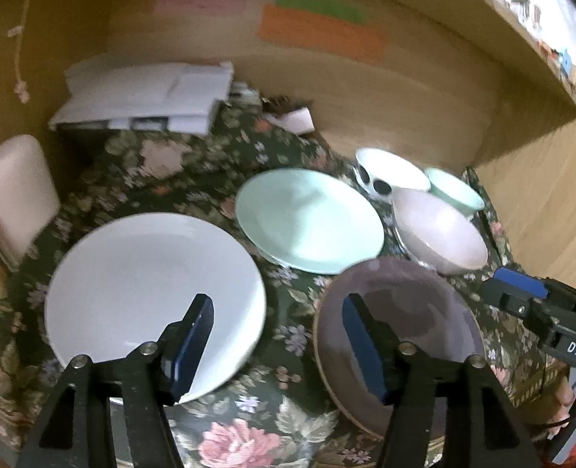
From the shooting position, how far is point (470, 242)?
300mm

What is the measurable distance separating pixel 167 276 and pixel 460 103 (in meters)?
0.587

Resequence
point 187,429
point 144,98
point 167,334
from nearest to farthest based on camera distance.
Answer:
point 167,334
point 187,429
point 144,98

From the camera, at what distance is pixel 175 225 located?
0.248m

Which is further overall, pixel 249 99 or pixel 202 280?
pixel 249 99

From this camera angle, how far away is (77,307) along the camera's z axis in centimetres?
15.6

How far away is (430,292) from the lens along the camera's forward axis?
248mm

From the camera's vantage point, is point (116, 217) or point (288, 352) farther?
point (116, 217)

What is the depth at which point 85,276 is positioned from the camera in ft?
0.586

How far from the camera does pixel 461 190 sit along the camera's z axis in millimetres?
457

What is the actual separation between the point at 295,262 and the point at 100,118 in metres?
0.258

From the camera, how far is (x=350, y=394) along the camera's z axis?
158 millimetres

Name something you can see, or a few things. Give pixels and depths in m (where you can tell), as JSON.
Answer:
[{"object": "mint plate", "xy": [308, 219], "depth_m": 0.320}, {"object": "white plate", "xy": [147, 294], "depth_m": 0.199}, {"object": "white mug", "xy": [15, 190]}, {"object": "floral cloth", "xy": [238, 421], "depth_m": 0.143}, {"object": "purple plate", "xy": [423, 304], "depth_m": 0.243}]

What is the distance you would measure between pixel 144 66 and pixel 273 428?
433 millimetres

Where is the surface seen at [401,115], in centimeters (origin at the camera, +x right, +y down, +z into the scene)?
(21.7, -22.4, 41.2)

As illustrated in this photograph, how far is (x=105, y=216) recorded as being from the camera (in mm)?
252

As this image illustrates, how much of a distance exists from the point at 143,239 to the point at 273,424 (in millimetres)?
209

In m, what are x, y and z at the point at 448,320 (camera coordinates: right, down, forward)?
(0.177, 0.094, 0.226)
